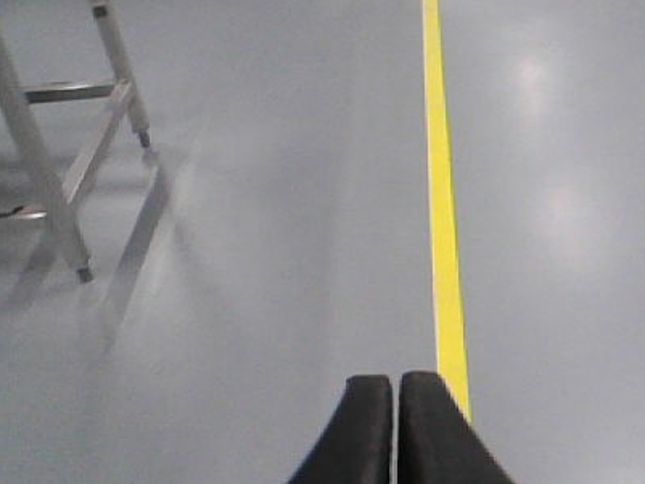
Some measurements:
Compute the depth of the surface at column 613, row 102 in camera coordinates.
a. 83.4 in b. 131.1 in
a
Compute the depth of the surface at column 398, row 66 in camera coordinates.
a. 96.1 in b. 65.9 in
a
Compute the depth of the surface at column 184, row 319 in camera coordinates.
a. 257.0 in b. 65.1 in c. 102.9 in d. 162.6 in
b
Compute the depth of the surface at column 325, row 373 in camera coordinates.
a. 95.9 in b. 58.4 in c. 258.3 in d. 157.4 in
b
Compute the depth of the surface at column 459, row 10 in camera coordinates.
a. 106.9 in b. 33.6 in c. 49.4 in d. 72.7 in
a
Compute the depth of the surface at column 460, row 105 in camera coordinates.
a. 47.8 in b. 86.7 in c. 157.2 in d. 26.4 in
b
